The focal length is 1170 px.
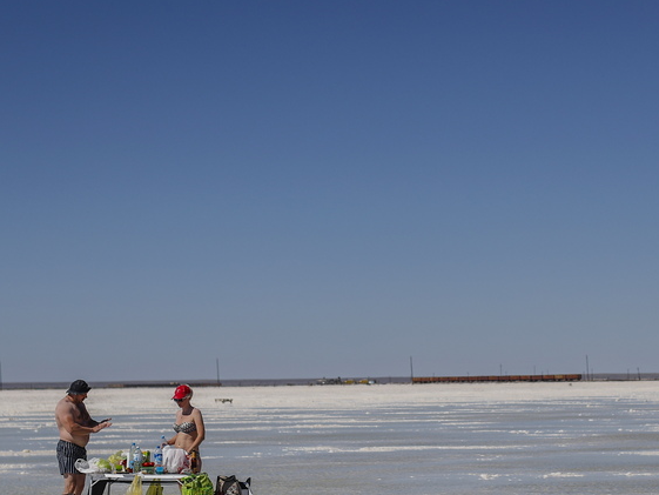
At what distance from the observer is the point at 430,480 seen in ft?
78.1

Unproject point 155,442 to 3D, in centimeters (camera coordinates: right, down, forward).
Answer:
(-539, 607, 3673)

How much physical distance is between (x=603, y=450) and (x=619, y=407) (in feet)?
137

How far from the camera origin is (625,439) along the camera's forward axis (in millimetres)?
37132

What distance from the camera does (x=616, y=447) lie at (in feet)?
109

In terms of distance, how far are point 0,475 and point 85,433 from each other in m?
11.1

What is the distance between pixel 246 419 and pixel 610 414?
18830 mm

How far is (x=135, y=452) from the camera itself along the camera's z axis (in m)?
16.4

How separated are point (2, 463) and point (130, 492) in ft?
51.3

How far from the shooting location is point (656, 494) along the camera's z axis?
20136 mm

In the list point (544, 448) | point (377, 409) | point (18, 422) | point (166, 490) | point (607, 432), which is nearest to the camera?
point (166, 490)

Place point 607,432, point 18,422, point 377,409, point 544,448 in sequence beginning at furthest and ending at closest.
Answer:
point 377,409, point 18,422, point 607,432, point 544,448

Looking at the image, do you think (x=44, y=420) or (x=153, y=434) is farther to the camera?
(x=44, y=420)

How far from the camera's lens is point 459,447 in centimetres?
3450

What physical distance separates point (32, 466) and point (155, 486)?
14249mm

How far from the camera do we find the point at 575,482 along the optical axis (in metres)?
22.5

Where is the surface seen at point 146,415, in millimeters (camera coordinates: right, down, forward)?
(-9997, 9199, 64665)

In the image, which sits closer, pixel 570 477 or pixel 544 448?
pixel 570 477

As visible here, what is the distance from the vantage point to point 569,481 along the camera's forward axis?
22.8m

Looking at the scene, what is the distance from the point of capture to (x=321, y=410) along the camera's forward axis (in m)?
73.7

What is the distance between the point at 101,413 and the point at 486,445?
4443 cm

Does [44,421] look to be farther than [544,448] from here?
Yes

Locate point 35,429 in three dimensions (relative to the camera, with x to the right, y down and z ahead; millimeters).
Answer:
(-12792, 7958, 51867)
